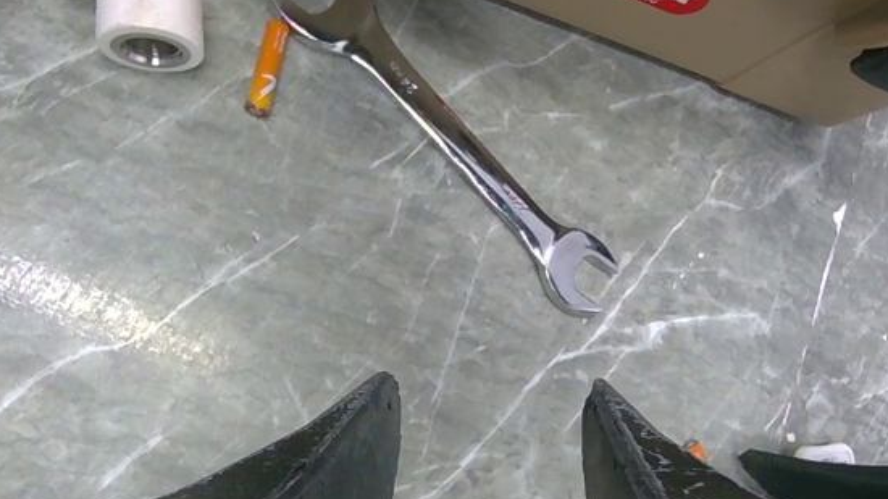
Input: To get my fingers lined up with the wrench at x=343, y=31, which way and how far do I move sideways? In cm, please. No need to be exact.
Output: About 8 centimetres to the left.
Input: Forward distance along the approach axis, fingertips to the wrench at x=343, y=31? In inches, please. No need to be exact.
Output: Looks like 9 inches.
